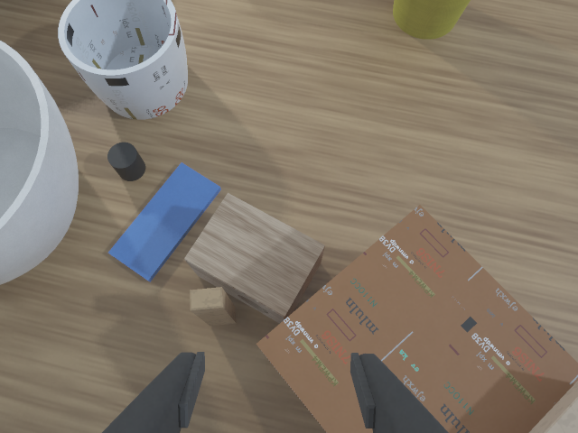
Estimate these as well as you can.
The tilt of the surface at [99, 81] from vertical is 1 degree.
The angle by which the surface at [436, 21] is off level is 84 degrees.
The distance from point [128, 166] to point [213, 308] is 12cm.
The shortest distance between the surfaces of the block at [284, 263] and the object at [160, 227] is 2cm.
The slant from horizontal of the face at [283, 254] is 0 degrees.
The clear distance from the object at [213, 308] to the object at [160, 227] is 4cm.
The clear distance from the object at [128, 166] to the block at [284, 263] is 7cm.
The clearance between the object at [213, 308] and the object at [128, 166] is 10cm.
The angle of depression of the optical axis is 71 degrees.
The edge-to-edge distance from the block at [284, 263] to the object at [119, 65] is 9cm.
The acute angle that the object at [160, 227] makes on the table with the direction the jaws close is 57 degrees.
